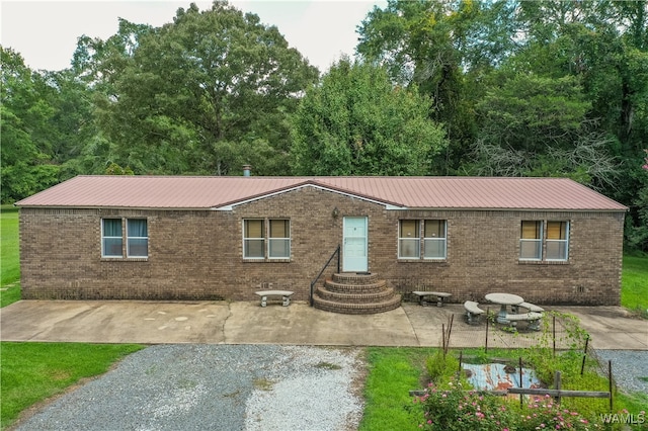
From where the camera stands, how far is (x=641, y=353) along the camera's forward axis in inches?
361

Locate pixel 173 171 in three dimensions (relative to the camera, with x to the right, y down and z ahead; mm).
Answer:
(-12197, -3573, 33562)

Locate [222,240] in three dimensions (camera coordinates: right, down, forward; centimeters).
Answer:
(-329, 80, 1338)

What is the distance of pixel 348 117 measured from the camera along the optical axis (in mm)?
22562

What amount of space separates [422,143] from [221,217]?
14064 millimetres

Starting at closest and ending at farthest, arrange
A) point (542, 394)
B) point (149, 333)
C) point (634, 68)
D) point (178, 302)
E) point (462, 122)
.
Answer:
point (542, 394) < point (149, 333) < point (178, 302) < point (634, 68) < point (462, 122)

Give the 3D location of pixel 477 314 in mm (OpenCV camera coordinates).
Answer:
(4052, 2608, 10930)

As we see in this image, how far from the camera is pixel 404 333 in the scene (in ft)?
33.6

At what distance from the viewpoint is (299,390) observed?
7.23m

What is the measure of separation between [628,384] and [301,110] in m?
19.6

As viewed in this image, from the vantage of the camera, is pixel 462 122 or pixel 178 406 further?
pixel 462 122

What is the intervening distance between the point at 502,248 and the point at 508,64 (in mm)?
20710

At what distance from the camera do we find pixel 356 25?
38.1m

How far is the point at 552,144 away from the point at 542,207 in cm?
1445

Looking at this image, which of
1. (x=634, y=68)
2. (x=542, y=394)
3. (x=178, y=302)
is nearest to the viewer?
(x=542, y=394)

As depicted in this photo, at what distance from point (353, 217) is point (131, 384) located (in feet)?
26.5

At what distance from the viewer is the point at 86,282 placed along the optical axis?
13.3 m

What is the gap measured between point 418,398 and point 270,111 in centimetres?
2802

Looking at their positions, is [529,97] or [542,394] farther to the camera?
[529,97]

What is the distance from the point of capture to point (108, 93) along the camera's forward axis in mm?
39656

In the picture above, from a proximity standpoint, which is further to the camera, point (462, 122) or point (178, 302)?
point (462, 122)

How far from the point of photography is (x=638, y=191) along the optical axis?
74.1 feet

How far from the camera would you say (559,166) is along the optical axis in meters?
23.0
